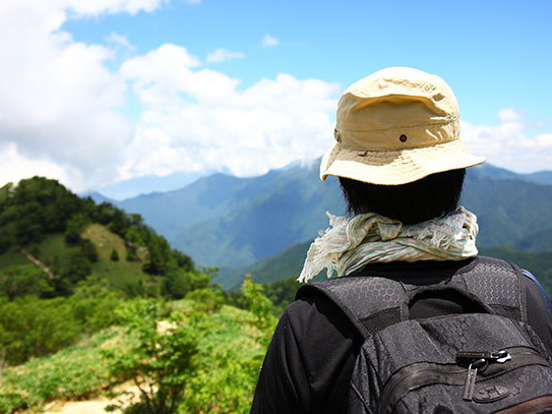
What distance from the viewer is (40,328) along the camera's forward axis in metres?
16.7

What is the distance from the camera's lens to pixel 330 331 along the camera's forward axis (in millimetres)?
1186

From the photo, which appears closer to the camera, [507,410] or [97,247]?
[507,410]

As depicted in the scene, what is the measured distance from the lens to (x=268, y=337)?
25.0 feet

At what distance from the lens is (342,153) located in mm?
1461

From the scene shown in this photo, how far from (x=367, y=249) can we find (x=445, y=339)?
0.37 metres

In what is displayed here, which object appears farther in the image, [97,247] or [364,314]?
[97,247]

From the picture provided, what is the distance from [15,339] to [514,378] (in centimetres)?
2064

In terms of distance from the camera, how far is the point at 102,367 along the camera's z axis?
10.6 m

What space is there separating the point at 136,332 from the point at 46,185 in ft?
276

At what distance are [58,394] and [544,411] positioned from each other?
36.7 ft

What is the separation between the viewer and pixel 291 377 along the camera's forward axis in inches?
48.3

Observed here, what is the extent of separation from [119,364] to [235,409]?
88.5 inches

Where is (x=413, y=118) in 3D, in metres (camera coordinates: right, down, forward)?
(0.48, -0.31, 1.33)

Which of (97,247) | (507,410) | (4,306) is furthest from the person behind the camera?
(97,247)

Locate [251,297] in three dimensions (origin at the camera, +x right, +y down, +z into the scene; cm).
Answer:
(-52, 194, 828)

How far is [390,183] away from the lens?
4.18ft

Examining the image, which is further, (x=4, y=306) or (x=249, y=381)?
(x=4, y=306)

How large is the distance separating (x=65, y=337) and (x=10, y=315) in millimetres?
3077

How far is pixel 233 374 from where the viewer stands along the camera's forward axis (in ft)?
21.0

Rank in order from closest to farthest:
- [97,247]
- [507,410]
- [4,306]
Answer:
[507,410] < [4,306] < [97,247]

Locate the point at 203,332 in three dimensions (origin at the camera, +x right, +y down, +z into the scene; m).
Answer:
(-1.43, 2.48, 7.67)

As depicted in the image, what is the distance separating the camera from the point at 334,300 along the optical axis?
115 centimetres
